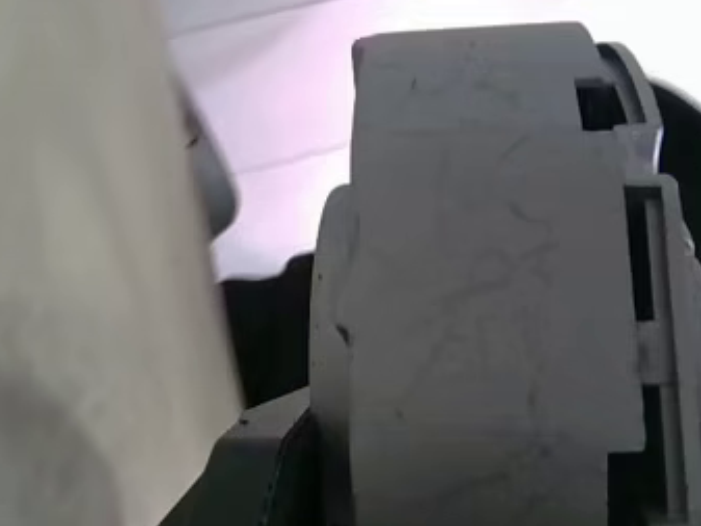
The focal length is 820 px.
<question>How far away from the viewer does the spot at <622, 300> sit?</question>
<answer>3.2 inches</answer>
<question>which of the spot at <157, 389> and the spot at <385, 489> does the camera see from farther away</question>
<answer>the spot at <157, 389></answer>
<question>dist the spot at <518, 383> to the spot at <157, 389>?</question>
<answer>16.7 inches</answer>
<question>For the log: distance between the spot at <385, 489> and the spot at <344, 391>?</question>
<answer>0.5 inches</answer>
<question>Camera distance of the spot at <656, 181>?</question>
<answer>3.5 inches</answer>
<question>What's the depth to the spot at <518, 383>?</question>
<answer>3.0 inches</answer>
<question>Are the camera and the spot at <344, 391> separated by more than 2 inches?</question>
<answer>yes</answer>
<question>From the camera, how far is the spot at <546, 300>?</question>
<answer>3.2 inches</answer>
